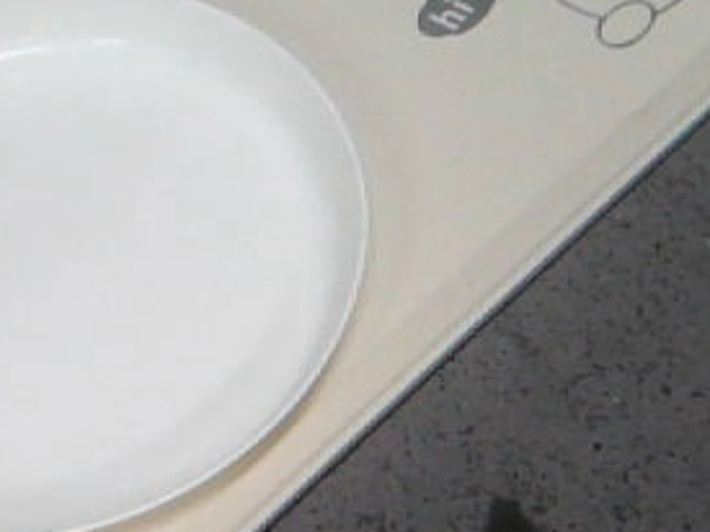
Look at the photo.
foreground pick, pixel (184, 32) vs pixel (251, 510) = pixel (251, 510)
depth to pixel (610, 479) (cm) = 31.7
pixel (393, 386) depth estimate (cm) = 32.6
line length pixel (225, 153) to pixel (432, 344) (cm) = 8.5
line length pixel (393, 386) to pixel (610, 479) (cm) = 5.7
depth of pixel (605, 442) (cm) = 32.2
viewer distance to pixel (225, 153) (cm) = 36.8
